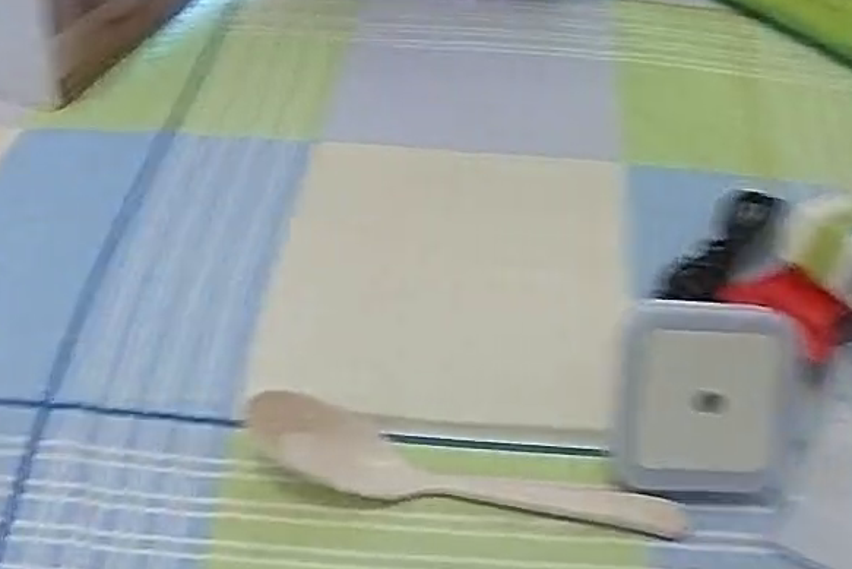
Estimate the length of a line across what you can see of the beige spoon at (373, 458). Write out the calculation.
Physical span ≈ 12.4 cm
Endpoints: (245, 421), (599, 525)
Span in the image = √((599 - 245)² + (525 - 421)²) = 369 px
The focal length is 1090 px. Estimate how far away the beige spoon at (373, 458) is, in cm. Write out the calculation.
Distance from the camera = focal length · physical span / span in the image = 1090 · 12.4 / 369 = 36.6 cm
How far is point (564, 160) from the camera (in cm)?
50.1
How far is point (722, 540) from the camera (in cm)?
36.5
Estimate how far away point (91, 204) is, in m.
0.447
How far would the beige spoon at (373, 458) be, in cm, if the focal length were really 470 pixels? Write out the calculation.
Distance from the camera = focal length · physical span / span in the image = 470 · 12.4 / 369 = 15.8 cm
